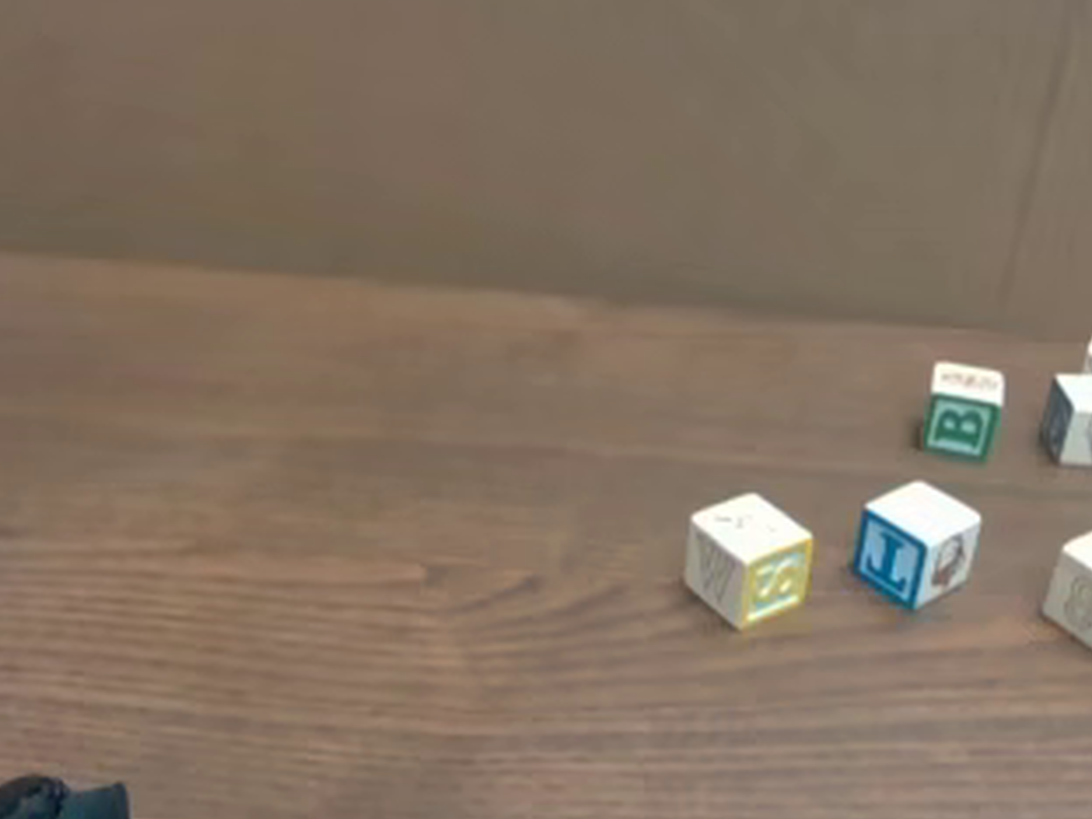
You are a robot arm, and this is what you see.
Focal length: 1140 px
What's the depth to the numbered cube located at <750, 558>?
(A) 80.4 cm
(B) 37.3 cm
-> B
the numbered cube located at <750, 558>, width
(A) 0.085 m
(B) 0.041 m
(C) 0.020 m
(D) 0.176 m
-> B
